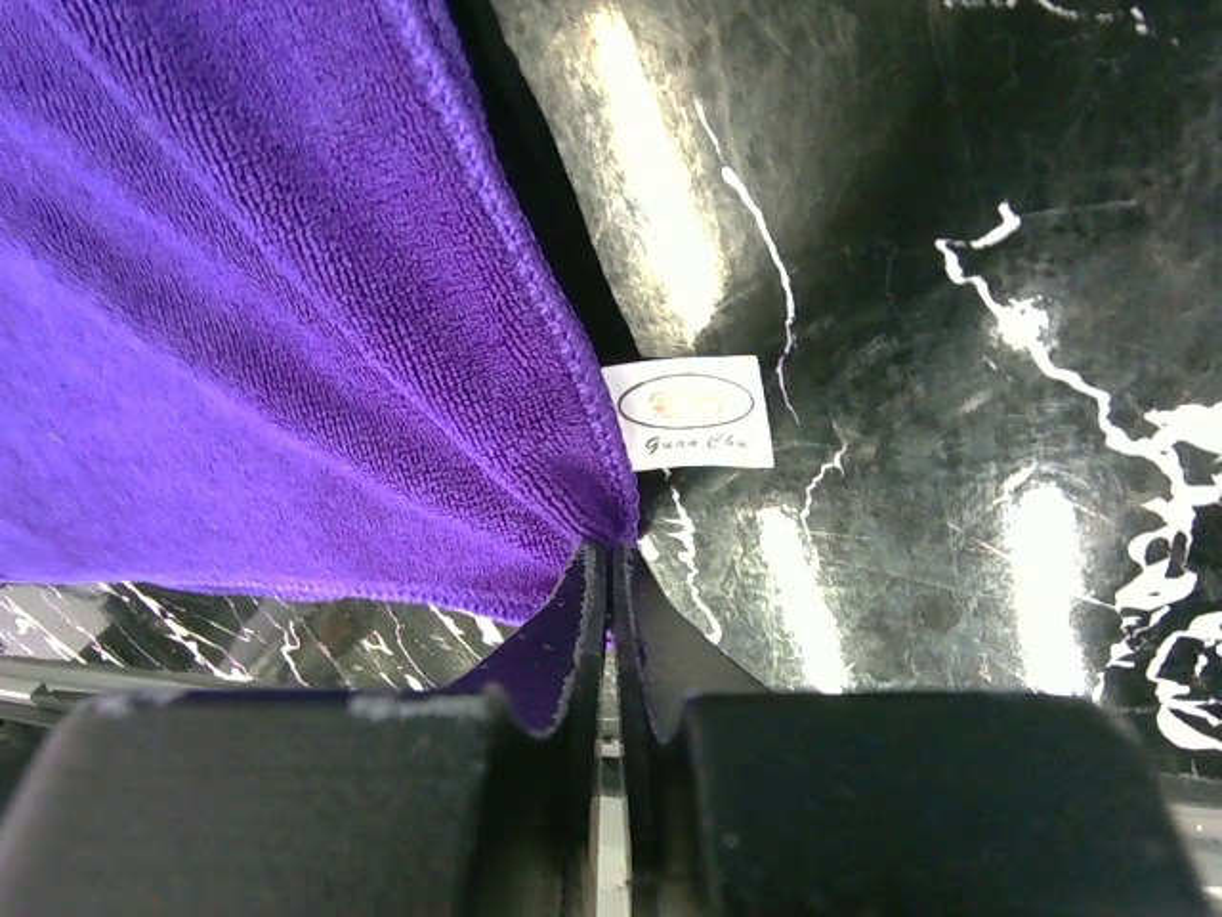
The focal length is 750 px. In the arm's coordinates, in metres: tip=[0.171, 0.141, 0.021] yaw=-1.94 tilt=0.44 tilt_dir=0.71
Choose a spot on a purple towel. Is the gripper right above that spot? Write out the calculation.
Purple towel: pixel (298, 367)
Going straight down, the gripper lands at: (634, 520)
Offset right in the image ~ -0.066 m
Offset up in the image ~ 0.031 m
Image right, in the arm's axes = (cos(yaw), sin(yaw)) = (cos(-1.94), sin(-1.94)) = (-0.361, -0.933)
Image up, in the arm's axes = (-sin(yaw), cos(yaw)) = (0.933, -0.361)
Move = offset right * image right + offset up * image up = -0.066 * (-0.361, -0.933) + 0.031 * (0.933, -0.361) = (0.053, 0.050) m
Goal = tip + move = (0.171, 0.141) + (0.053, 0.050) = (0.224, 0.191) m
Distance to move = sqrt(0.053**2 + 0.050**2) = 0.073 m
Lined up (within 0.02 m)? 0.073 >= 0.02, so no
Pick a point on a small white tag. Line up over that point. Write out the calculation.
Small white tag: pixel (690, 411)
Going straight down, the gripper lands at: (634, 520)
Offset right in the image ~ 0.011 m
Offset up in the image ~ 0.031 m
Image right, in the arm's axes = (cos(yaw), sin(yaw)) = (cos(-1.94), sin(-1.94)) = (-0.361, -0.933)
Image up, in the arm's axes = (-sin(yaw), cos(yaw)) = (0.933, -0.361)
Move = offset right * image right + offset up * image up = 0.011 * (-0.361, -0.933) + 0.031 * (0.933, -0.361) = (0.025, -0.021) m
Goal = tip + move = (0.171, 0.141) + (0.025, -0.021) = (0.196, 0.120) m
Distance to move = sqrt(0.025**2 + (-0.021)**2) = 0.033 m
Already lined up (within 0.02 m)? 0.033 >= 0.02, so no
